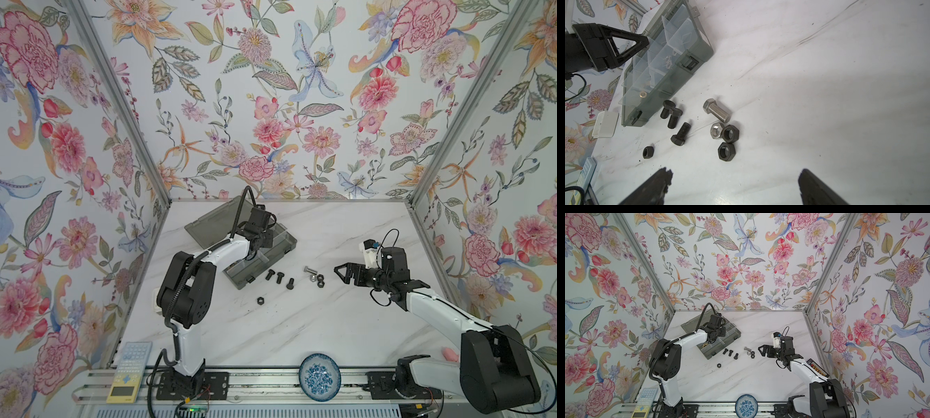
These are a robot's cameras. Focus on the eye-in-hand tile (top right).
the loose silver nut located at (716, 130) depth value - 23.1 centimeters
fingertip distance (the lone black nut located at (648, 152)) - 29.7 centimeters
